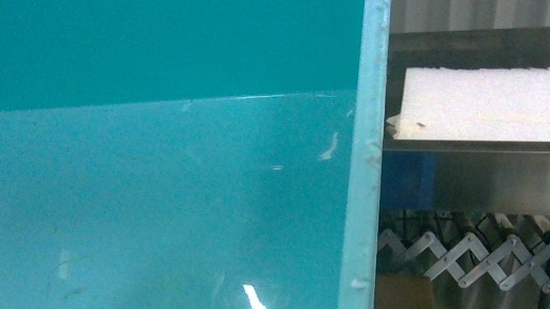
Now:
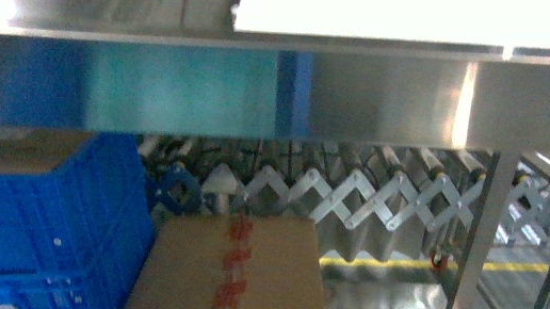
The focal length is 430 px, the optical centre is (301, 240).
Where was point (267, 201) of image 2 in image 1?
[387, 259]
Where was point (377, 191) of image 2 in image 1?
[491, 252]
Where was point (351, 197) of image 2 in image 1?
[464, 258]
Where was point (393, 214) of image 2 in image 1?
[507, 275]
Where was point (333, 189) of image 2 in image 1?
[447, 250]
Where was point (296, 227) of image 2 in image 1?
[413, 283]
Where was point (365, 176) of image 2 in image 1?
[478, 238]
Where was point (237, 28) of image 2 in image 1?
[399, 135]
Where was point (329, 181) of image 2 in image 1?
[444, 243]
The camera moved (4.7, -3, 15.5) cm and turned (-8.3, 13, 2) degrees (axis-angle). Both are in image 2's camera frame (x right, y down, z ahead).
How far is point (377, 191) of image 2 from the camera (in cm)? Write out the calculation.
In image 1: (491, 252)
Lens distortion: small
Without the rotation = (491, 252) rotated by (8.3, -13, -2) degrees = (383, 186)
Parallax in x = 383 - 377 = 6 px, too small to triangulate
Depth ~ 111.9 cm
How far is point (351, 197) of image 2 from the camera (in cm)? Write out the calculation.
In image 1: (464, 258)
Lens distortion: small
Without the rotation = (464, 258) rotated by (8.3, -13, -2) degrees = (359, 192)
Parallax in x = 359 - 351 = 8 px, too small to triangulate
Depth ~ 114.2 cm
